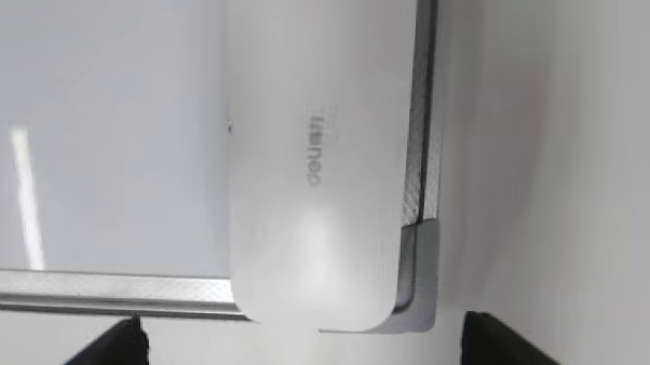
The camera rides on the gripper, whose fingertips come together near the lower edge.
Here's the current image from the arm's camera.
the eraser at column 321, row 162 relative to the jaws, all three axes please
Right: 0.3 in / up: 0.8 in / forward: 3.3 in.
